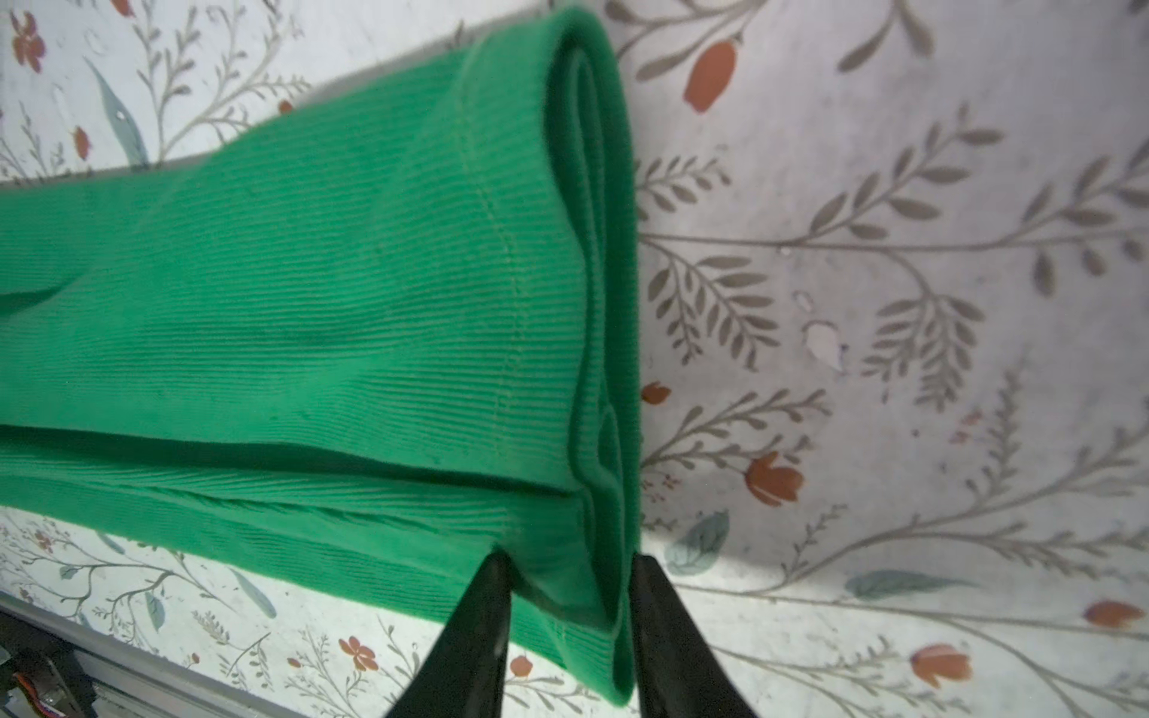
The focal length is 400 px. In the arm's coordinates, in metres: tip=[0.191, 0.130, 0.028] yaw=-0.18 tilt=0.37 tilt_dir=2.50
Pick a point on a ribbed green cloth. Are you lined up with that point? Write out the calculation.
Ribbed green cloth: at (321, 332)
Spot straight below the gripper: (566, 579)
Gap right in the picture ≈ -0.067 m
Gap up in the picture ≈ 0.050 m
Picture right, in the arm's axes = (cos(yaw), sin(yaw)) = (cos(-0.18), sin(-0.18)) = (0.984, -0.179)
Picture up, in the arm's axes = (-sin(yaw), cos(yaw)) = (0.179, 0.984)
Move = gap right × picture right + gap up × picture up = -0.067 × (0.984, -0.179) + 0.050 × (0.179, 0.984) = (-0.057, 0.061) m
Goal = tip + move = (0.191, 0.130) + (-0.057, 0.061) = (0.134, 0.191) m
Distance to move = √((-0.057)² + 0.061²) = 0.083 m
Lined up (within 0.02 m)? 0.083 ≥ 0.02, so no
